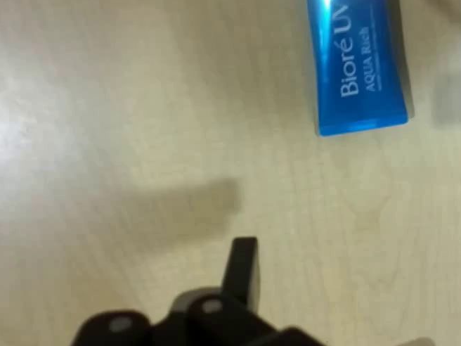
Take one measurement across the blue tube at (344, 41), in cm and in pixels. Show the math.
True size: about 4.5 cm
Opposite edges: (312, 44), (392, 37)
Apparent size = sqrt((392 - 312)^2 + (44 - 37)^2) = 80 px
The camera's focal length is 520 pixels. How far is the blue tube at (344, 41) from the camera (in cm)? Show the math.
Distance from the camera = focal length * true size / apparent size = 520 * 4.5 / 80 = 29.2 cm
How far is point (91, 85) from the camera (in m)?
0.31
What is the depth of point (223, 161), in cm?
32.4
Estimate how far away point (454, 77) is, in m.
0.32
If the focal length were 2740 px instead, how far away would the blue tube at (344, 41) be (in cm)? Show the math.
Distance from the camera = focal length * true size / apparent size = 2740 * 4.5 / 80 = 154.1 cm
